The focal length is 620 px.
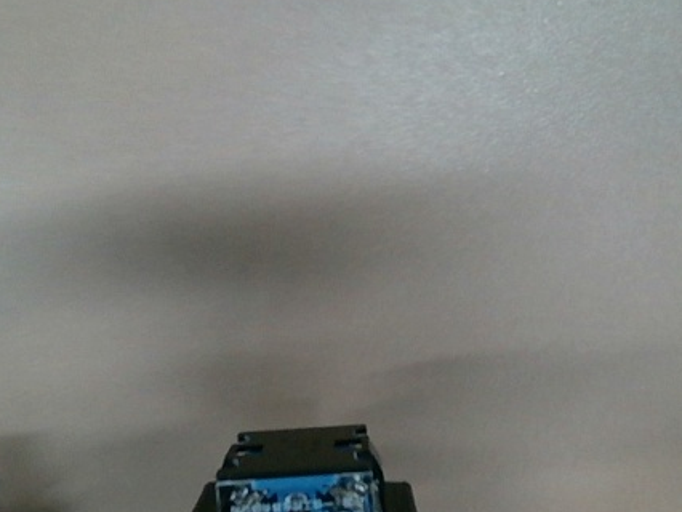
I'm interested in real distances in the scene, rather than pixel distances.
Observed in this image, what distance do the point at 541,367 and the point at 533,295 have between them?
0.076ft

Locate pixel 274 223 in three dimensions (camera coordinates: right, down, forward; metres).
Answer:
(-0.020, -0.009, 0.184)

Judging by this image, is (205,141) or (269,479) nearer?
(269,479)

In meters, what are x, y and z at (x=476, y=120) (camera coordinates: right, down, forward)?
(0.038, -0.038, 0.178)

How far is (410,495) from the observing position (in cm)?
14.7

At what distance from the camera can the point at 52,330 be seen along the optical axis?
0.190 meters

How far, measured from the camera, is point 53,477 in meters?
0.198

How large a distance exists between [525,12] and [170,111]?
103mm

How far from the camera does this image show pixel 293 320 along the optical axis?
18.8 cm

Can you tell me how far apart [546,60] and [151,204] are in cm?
12.0

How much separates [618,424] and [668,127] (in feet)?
0.300

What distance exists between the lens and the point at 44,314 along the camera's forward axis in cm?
19.0

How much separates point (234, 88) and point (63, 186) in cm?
5.8

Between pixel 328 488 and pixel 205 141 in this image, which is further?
pixel 205 141

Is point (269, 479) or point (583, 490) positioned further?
point (583, 490)

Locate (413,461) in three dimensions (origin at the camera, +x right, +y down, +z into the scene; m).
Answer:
(0.023, 0.066, 0.195)

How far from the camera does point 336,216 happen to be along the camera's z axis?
183 mm

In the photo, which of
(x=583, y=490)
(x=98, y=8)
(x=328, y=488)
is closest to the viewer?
(x=328, y=488)

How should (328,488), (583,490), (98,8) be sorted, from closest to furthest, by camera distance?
(328,488) < (98,8) < (583,490)

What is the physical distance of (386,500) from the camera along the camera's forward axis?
0.142 metres

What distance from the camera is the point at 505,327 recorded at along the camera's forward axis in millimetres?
187

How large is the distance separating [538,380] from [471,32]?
0.105 meters

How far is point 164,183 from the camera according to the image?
0.599 ft
